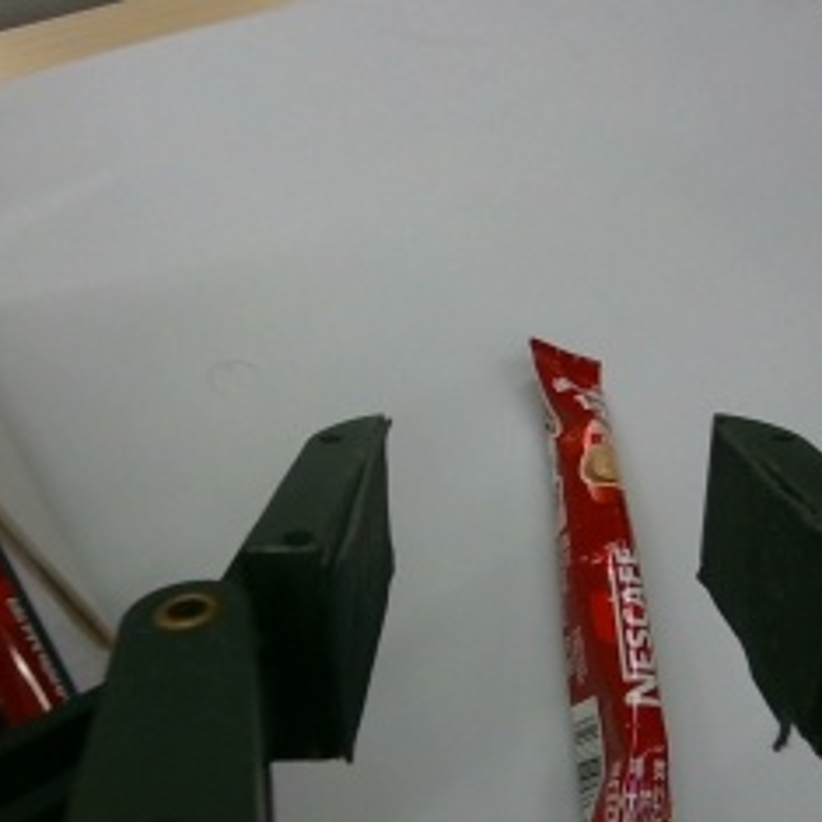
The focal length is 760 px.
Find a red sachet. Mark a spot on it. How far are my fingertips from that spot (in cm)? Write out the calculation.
Where the fingertips would meet: at (554, 470), depth ≈ 11.4 cm
Red sachet: at (620, 743), depth ≈ 15.7 cm
Ahead = object depth - fingertip depth = 15.7 - 11.4 = 4.3 cm
Right of the fingertips ≈ 1.7 cm
Down from the fingertips ≈ 5.9 cm
Distance = sqrt(ahead^2 + right^2 + down^2) = sqrt(4.3^2 + 1.7^2 + 5.9^2) = 7.5 cm
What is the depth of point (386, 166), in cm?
30.4
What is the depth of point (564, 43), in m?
0.375
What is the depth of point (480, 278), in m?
0.267
